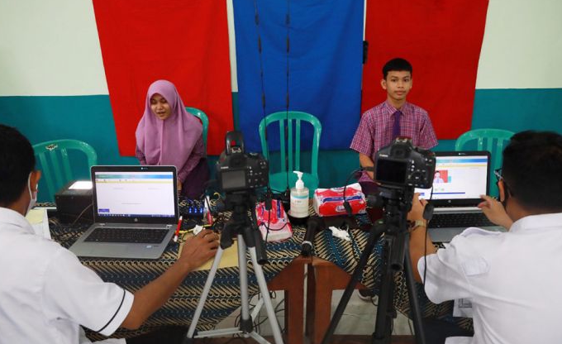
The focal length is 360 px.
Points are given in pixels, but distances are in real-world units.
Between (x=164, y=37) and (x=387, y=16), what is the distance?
5.56 ft

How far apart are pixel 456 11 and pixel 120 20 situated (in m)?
2.54

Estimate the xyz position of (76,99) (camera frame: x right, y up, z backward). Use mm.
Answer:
(-1713, 606, -2967)

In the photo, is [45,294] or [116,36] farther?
[116,36]

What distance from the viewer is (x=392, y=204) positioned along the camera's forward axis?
1.07 meters

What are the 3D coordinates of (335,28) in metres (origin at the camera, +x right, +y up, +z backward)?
(0.40, 1.06, -2.63)

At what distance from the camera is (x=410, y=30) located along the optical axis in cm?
271

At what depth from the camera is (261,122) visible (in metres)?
2.66

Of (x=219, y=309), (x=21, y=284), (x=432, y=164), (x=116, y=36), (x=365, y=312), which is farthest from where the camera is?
(x=116, y=36)

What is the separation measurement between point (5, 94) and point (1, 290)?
287 cm

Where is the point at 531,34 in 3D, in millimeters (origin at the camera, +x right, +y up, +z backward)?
(1994, 1094, -2842)

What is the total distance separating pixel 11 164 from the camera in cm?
92

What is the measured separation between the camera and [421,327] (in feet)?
3.60

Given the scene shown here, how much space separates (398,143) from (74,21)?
2.85 metres

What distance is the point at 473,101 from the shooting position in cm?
292

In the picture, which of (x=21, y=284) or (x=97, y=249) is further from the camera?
(x=97, y=249)

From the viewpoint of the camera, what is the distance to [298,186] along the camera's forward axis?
1471 mm

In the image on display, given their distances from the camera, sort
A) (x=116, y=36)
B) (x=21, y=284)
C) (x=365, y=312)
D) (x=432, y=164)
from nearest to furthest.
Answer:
(x=21, y=284) < (x=432, y=164) < (x=365, y=312) < (x=116, y=36)

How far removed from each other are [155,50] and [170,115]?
26.1 inches

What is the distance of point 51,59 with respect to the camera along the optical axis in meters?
2.88

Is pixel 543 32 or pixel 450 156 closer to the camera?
pixel 450 156

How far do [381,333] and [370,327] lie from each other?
977mm

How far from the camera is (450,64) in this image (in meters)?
2.80
